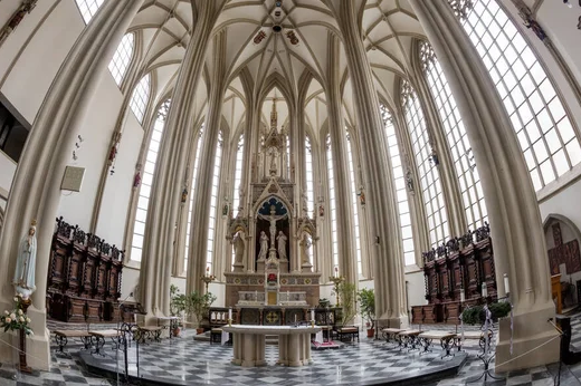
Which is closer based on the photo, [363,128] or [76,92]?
[76,92]

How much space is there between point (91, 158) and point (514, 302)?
1870cm

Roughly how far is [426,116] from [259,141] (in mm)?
12729

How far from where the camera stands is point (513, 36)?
1467 centimetres

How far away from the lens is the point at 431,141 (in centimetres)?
2125

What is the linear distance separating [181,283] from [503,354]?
21.8m

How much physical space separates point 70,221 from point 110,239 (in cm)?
413

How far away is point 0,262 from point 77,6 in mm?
12271

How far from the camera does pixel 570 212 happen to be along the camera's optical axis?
12.5 meters

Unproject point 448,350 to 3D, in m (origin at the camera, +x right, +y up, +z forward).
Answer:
(3.45, -3.45, 8.48)

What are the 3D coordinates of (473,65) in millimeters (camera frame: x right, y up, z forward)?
(4468, 3132, 9414)

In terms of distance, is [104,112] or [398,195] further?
[398,195]

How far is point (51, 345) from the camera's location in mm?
9303

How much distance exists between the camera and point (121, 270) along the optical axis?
68.6 feet

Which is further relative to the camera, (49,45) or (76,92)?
(49,45)

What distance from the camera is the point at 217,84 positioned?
972 inches

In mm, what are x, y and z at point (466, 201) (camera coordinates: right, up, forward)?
(8886, -418, 19535)

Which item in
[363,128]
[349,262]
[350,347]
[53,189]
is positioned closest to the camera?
[53,189]

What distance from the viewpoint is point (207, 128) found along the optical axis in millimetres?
23352

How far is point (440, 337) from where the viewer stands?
8.30 m

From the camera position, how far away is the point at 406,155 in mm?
25068

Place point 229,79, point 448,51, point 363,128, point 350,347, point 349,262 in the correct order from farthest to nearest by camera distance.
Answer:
point 229,79 → point 349,262 → point 363,128 → point 350,347 → point 448,51

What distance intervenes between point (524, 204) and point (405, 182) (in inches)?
704
